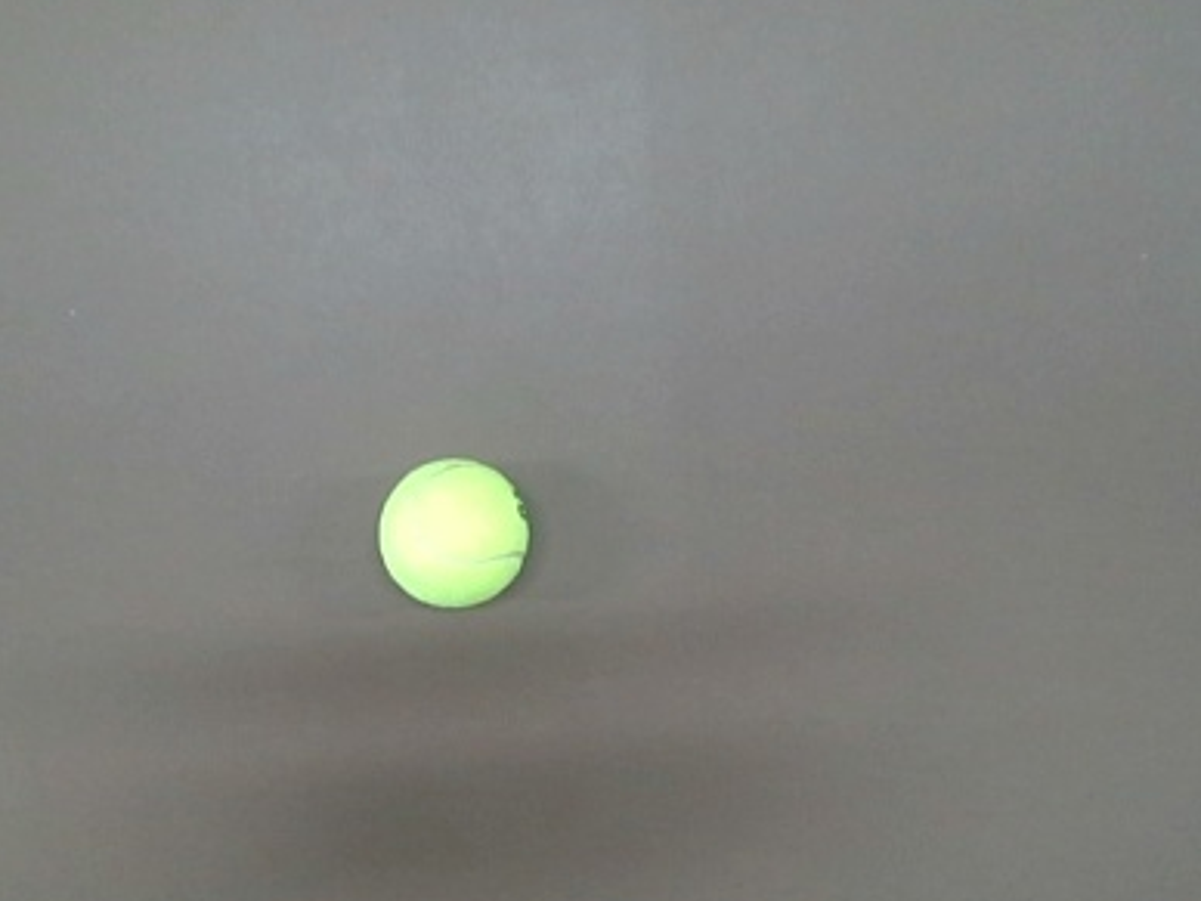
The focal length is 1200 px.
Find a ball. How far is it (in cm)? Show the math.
Position in the image: (453, 534)
Opposite edges: (379, 534), (530, 534)
Apparent size = 530 - 379 = 151 px
Physical size ≈ 6.7 cm
Distance from the camera = focal length × physical size / apparent size = 1200 × 6.7 / 151 = 53.2 cm
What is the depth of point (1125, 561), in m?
0.561
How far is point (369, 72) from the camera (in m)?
0.537
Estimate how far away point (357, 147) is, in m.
0.541
